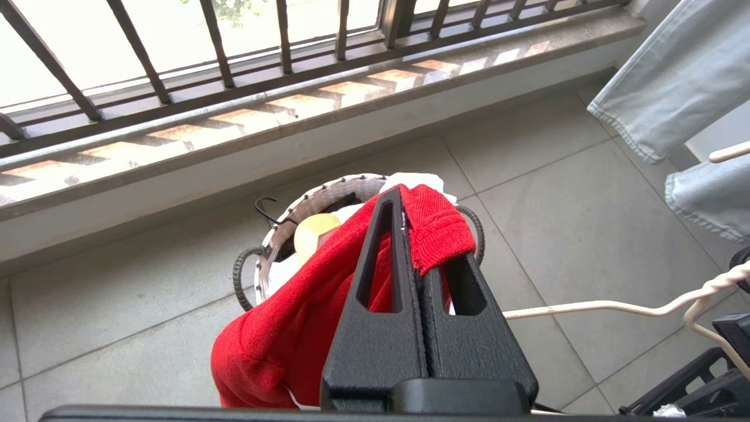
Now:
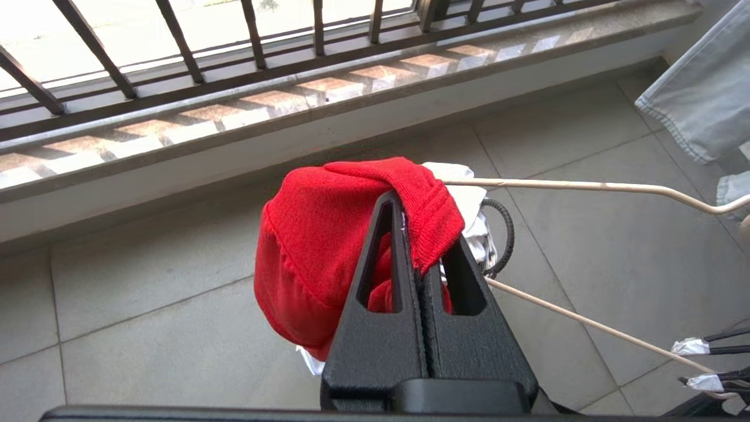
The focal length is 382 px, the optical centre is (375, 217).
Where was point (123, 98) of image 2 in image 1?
[87, 121]
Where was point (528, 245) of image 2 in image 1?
[501, 250]
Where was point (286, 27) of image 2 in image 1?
[253, 47]
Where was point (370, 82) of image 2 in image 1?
[339, 98]
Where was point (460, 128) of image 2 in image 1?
[429, 140]
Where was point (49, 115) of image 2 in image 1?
[8, 140]
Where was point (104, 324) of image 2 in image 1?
[71, 356]
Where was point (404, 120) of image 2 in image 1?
[375, 134]
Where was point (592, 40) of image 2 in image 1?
[549, 52]
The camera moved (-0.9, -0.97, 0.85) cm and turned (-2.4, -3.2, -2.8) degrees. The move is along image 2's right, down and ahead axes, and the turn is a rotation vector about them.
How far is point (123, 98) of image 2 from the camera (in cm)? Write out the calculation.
Match in image 1: (87, 121)
Lens distortion: small
Corrected for the turn = (87, 121) rotated by (2.4, 3.2, 2.8) degrees = (121, 95)
Shift in y = 95 − 98 = -3 px, too small to triangulate
Depth by eye ≈ 75.9 cm
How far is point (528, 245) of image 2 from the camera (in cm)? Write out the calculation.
Match in image 1: (501, 250)
Lens distortion: small
Corrected for the turn = (501, 250) rotated by (2.4, 3.2, 2.8) degrees = (523, 241)
Shift in x = 523 − 528 = -5 px, too small to triangulate
Depth by eye ≈ 110.1 cm
